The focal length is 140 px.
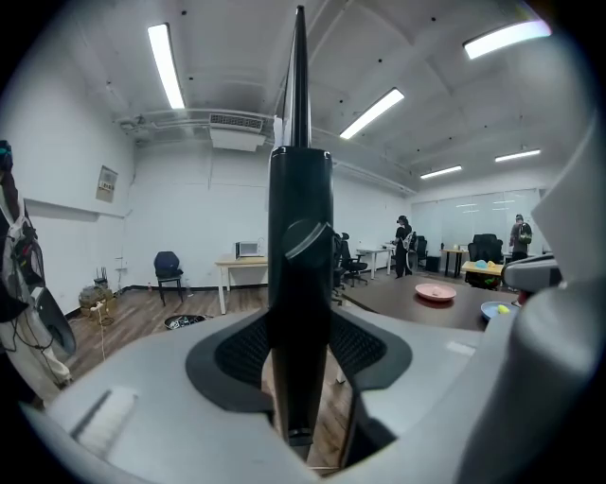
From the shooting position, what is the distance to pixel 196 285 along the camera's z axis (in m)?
2.326

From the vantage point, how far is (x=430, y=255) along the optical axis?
3.858m

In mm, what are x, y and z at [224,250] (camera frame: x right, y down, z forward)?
(-1471, 216, 2572)

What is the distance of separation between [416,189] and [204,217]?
664.8cm

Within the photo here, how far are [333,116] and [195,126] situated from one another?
271.4 centimetres

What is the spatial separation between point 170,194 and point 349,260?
4.007m

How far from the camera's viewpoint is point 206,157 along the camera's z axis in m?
2.337

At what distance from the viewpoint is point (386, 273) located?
3704 mm

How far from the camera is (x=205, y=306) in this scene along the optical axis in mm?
1824

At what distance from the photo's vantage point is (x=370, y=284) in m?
2.988

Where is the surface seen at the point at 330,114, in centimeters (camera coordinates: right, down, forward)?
(62.1, -260.7, 237.7)

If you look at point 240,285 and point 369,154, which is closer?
point 240,285

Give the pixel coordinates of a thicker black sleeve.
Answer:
(300, 285)

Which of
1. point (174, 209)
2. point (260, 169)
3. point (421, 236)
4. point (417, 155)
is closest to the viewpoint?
point (174, 209)

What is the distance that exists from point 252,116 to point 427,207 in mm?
5721

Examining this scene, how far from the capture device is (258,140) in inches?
86.88

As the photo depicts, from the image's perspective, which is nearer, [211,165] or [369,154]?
[211,165]

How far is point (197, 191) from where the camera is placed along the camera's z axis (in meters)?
2.318
